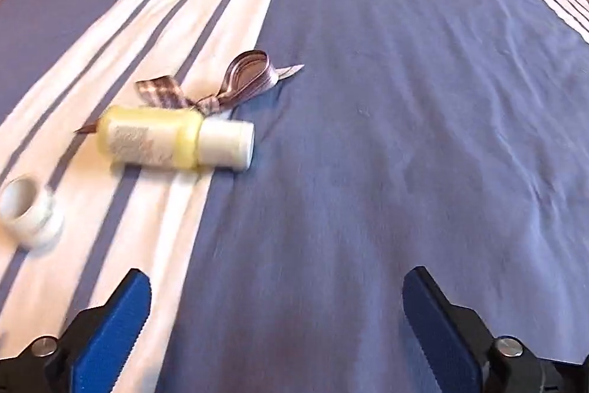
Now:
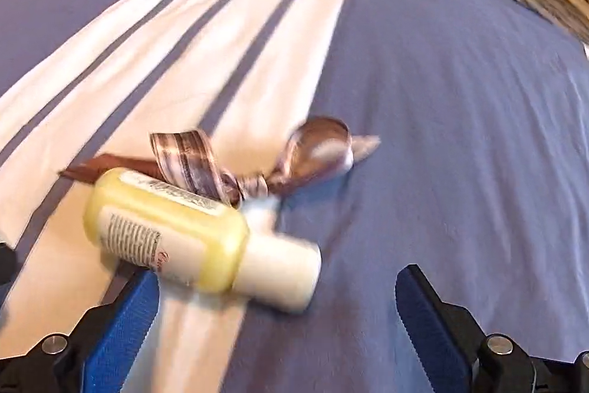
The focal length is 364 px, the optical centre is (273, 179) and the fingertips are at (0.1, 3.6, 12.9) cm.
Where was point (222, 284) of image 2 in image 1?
[190, 157]
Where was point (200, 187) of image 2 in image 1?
[170, 104]
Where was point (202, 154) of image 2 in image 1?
[171, 88]
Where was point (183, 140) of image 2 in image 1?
[157, 82]
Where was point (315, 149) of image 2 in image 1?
[246, 71]
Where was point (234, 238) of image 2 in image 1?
[194, 124]
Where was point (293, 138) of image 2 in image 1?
[232, 68]
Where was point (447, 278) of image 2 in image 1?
[363, 143]
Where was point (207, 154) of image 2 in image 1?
[174, 88]
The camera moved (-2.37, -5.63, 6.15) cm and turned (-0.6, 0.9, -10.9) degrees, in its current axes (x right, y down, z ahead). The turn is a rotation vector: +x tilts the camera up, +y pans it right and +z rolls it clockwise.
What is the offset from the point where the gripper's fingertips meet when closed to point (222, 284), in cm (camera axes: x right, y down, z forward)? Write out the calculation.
In image 1: (190, 157)
Lens distortion: small
Corrected for the turn = (190, 157) rotated by (0.6, -0.9, 10.9) degrees = (190, 137)
Disparity in y = 137 - 284 = -147 px
Pixels from centre = 137 - 179 = -42 px
Depth = (focal length · move down - pixels from centre · move ahead) / disparity = (364 · (-5.63) - (-42) · 6.15) / (-147) = (-2049.32 - (-258.3)) / (-147) = -1791.02 / (-147) = 12.2 cm
Right of the camera = (x - centre x) · depth / focal length = (222 - 273) · 12.2 / 364 = -1.7 cm
Down from the camera = (y - centre y) · depth / focal length = (284 - 179) · 12.2 / 364 = 3.5 cm
Offset = (right, down, depth) - fingertips = (-1.7, 3.5, 12.2) - (0.1, 3.6, 12.9) = (-1.8, -0.1, -0.7) cm
Between the fingers? yes
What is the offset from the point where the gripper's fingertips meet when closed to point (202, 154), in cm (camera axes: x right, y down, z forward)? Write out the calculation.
In image 1: (171, 88)
Lens distortion: too large to triangulate
Depth ≈ 13.2 cm
Right of the camera = (x - centre x) · depth / focal length = (202 - 273) · 13.2 / 364 = -2.6 cm
Down from the camera = (y - centre y) · depth / focal length = (154 - 179) · 13.2 / 364 = -0.9 cm
Offset = (right, down, depth) - fingertips = (-2.6, -0.9, 13.2) - (0.1, 3.6, 12.9) = (-2.7, -4.5, 0.3) cm
Between the fingers? no
